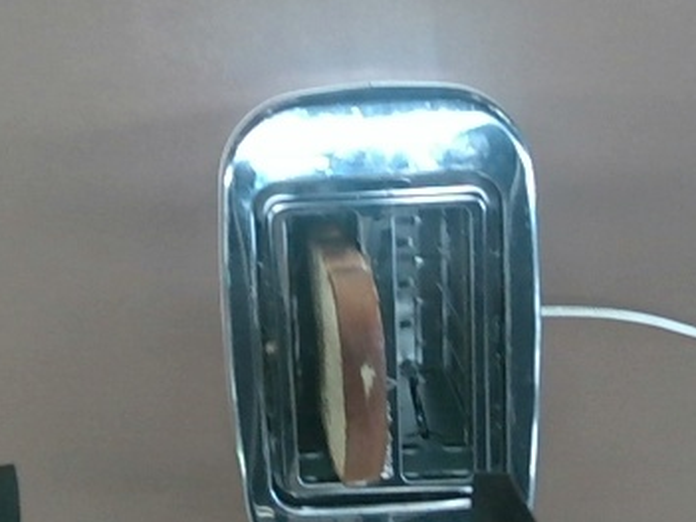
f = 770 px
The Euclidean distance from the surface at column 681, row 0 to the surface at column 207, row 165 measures 13.6 inches.
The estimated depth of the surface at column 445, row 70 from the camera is 20.8 inches.
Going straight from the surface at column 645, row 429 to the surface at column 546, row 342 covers 4.0 inches.
